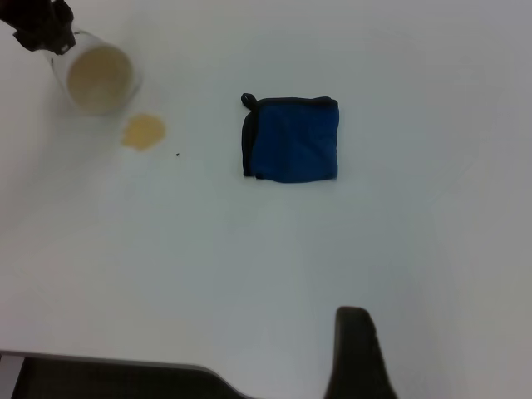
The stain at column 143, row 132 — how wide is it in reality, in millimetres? 50 millimetres
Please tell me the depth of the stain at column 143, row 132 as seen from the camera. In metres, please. 0.607 metres
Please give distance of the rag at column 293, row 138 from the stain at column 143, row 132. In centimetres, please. 18.0 centimetres
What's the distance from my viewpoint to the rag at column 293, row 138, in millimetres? 578 millimetres
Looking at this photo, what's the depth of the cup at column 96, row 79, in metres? 0.617 metres
